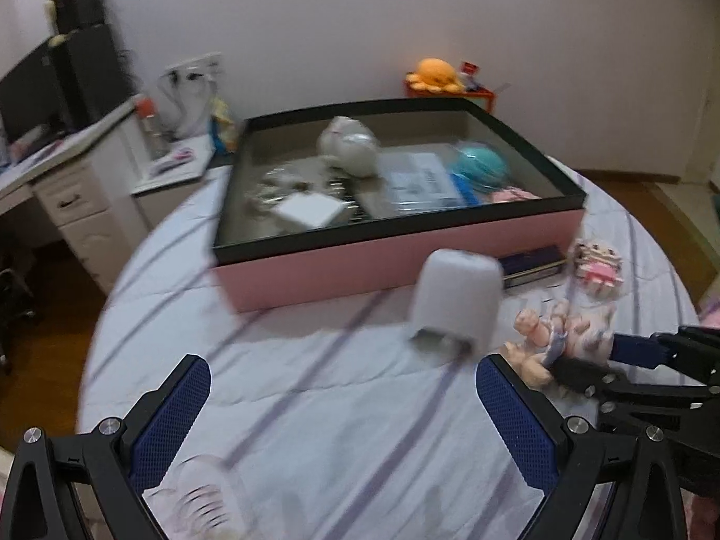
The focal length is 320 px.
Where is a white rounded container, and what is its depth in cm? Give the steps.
Position in the image: (452, 307)
Edges: (446, 337), (470, 252)
Size in the image = sqrt((470 - 446)**2 + (337 - 252)**2) = 88 px
Real size ~ 5.0 cm
Distance = focal length * real size / size in the image = 320 * 5.0 / 88 = 18.2 cm
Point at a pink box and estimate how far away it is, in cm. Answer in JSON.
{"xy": [348, 264], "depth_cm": 20.3}
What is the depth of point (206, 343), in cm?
20.1
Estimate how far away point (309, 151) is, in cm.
37.1
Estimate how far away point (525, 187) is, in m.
0.270
